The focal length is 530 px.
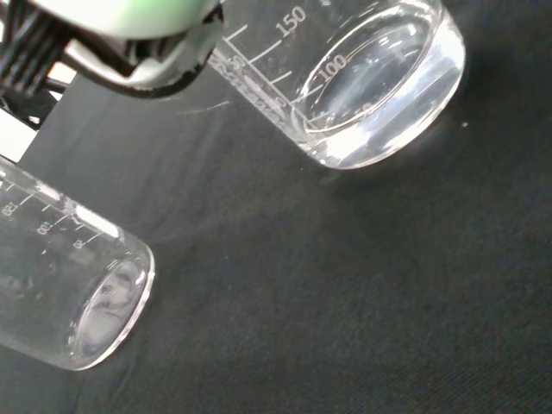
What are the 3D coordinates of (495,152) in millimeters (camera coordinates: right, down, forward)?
(58, -15, 141)

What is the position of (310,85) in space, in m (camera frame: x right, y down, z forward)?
(0.010, -0.037, 0.158)

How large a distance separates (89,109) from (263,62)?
0.439 metres

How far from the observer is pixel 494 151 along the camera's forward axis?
0.142 m

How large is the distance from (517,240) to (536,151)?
1.01 inches

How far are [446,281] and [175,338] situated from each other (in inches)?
4.24

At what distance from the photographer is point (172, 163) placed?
298mm

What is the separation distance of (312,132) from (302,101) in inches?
0.47

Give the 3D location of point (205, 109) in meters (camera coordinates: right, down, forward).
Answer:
(-0.043, -0.058, 0.309)

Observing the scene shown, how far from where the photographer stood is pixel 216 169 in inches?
10.01

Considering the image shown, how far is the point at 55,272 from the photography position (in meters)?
0.206

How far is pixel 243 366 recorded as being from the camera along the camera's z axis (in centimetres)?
16.1

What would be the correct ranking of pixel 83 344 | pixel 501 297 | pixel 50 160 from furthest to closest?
pixel 50 160, pixel 83 344, pixel 501 297

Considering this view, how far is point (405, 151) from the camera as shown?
16.6 cm

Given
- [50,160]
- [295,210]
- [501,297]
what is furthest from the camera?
[50,160]

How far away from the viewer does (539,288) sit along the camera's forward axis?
0.367 ft

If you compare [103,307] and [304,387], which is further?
[103,307]

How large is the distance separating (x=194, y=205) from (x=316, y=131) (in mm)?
98

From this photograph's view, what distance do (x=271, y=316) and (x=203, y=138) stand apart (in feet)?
0.484

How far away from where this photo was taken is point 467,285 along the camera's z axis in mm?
124

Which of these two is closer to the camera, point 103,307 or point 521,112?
point 521,112

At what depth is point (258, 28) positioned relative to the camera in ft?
0.470

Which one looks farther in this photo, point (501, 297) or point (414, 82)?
point (414, 82)
